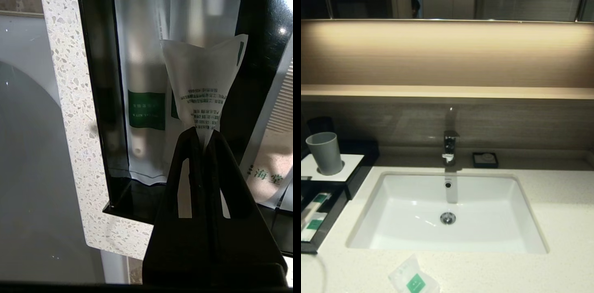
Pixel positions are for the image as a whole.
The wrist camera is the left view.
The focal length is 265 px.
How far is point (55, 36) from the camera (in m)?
0.193
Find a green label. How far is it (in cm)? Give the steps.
Pixel: (139, 101)
Edges: (128, 108), (165, 111)
Size in the image = sqrt((165 - 128)^2 + (111 - 108)^2) = 37 px
Actual size: about 2.7 cm
Depth = focal length * actual size / size in the image = 265 * 2.7 / 37 = 19.3 cm
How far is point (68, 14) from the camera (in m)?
0.183
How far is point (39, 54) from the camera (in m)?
0.463
